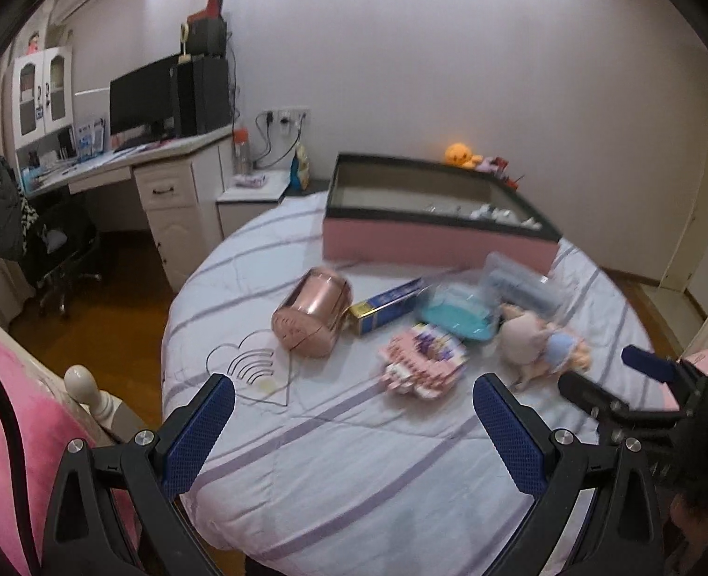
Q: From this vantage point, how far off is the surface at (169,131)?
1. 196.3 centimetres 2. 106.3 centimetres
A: 2. 106.3 centimetres
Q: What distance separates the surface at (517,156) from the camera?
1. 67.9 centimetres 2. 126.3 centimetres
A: 2. 126.3 centimetres
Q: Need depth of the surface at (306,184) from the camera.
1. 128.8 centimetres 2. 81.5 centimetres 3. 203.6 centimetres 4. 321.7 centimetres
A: 1. 128.8 centimetres
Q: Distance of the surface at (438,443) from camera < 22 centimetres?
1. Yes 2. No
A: 1. Yes
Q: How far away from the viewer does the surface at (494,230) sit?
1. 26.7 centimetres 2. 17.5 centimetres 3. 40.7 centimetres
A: 1. 26.7 centimetres
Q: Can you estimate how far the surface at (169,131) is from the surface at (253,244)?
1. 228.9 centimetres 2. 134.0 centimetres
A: 2. 134.0 centimetres
